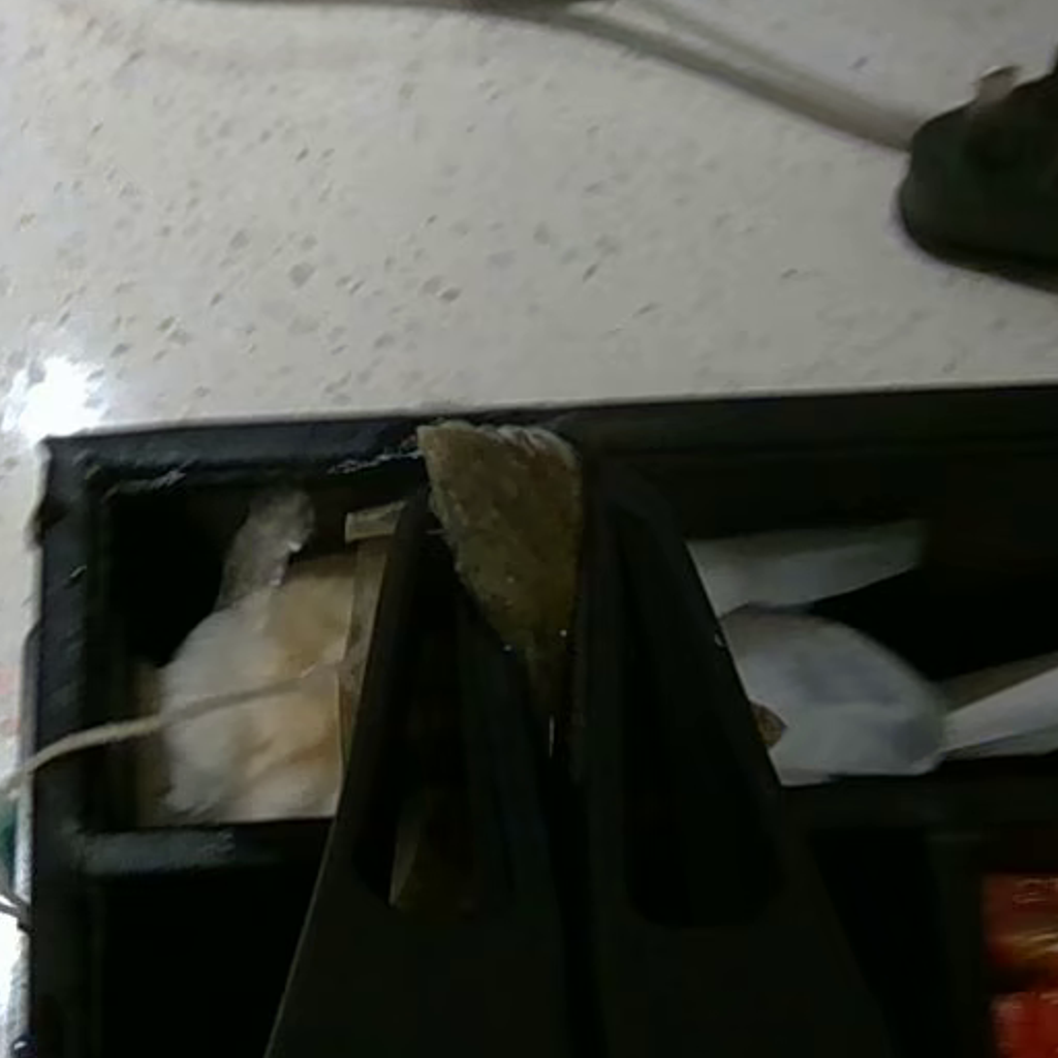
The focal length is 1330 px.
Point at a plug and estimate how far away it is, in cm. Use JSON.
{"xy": [1019, 197], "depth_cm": 23.5}
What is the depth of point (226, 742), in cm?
12.1
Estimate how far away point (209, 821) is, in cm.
11.8
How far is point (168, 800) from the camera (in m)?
0.121
